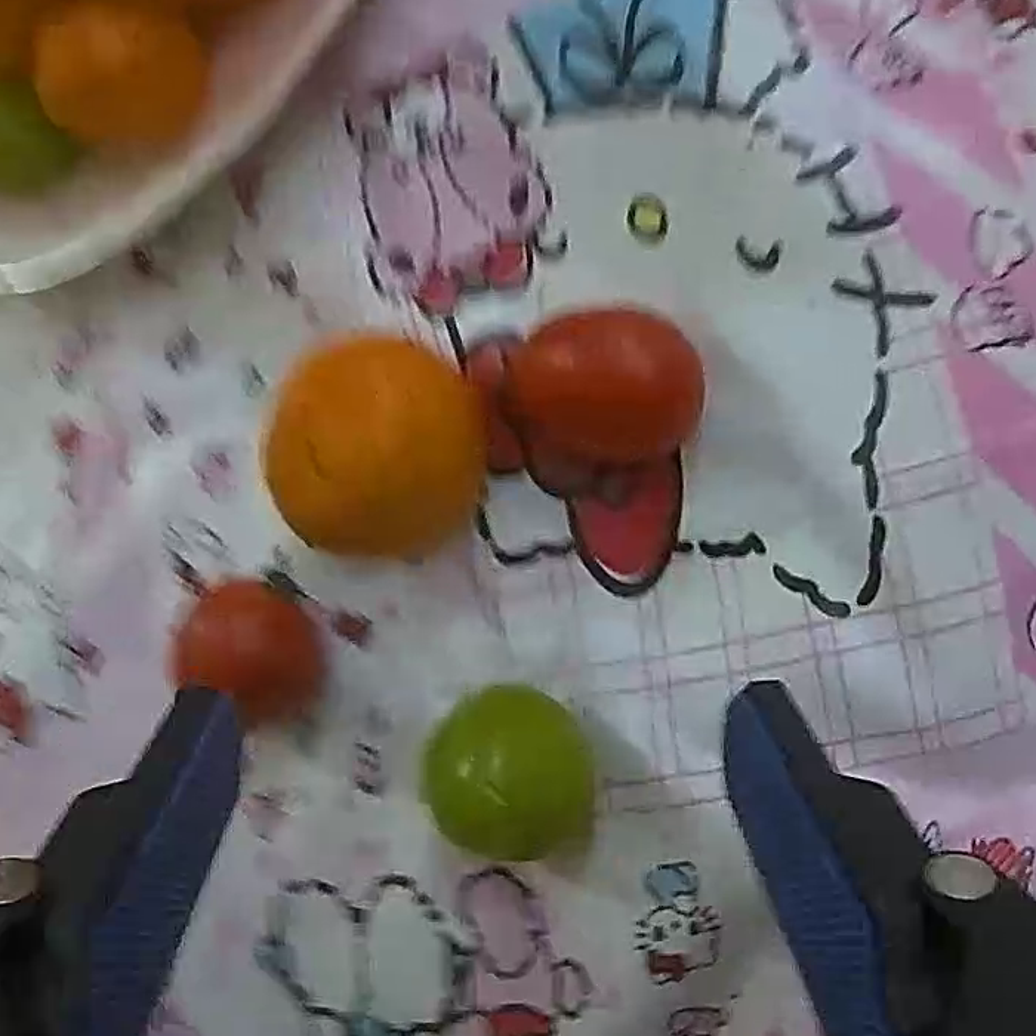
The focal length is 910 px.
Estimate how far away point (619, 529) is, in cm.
17.5
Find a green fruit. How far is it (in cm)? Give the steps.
Location: (511, 773)
Edges: (419, 774), (598, 774)
Apparent span = 598 - 419 = 179 px
Actual span ≈ 3.3 cm
Depth = focal length × actual span / apparent span = 910 × 3.3 / 179 = 16.8 cm
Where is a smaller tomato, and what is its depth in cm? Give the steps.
Location: (247, 647)
Edges: (187, 615), (322, 686)
Apparent span = √((322 - 187)² + (686 - 615)²) = 153 px
Actual span ≈ 3.2 cm
Depth = focal length × actual span / apparent span = 910 × 3.2 / 153 = 19.0 cm
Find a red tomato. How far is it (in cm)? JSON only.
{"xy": [607, 389], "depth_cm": 15.8}
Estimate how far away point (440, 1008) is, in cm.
17.0
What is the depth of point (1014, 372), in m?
0.141
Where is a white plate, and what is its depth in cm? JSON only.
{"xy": [284, 71], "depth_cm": 18.8}
